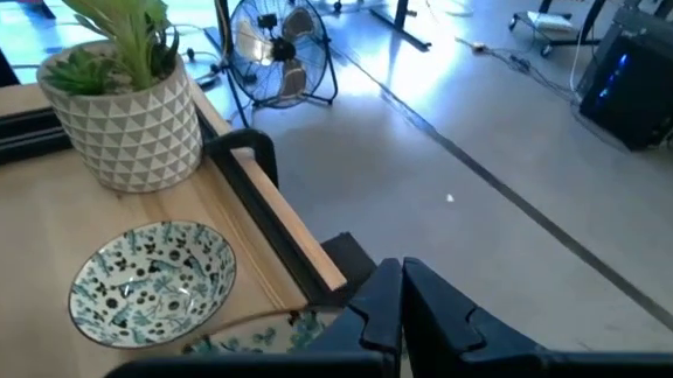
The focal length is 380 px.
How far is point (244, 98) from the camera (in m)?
2.11
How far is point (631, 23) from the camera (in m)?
2.17
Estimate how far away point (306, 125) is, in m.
1.98
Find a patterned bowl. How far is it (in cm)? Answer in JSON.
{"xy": [154, 279], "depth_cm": 34.2}
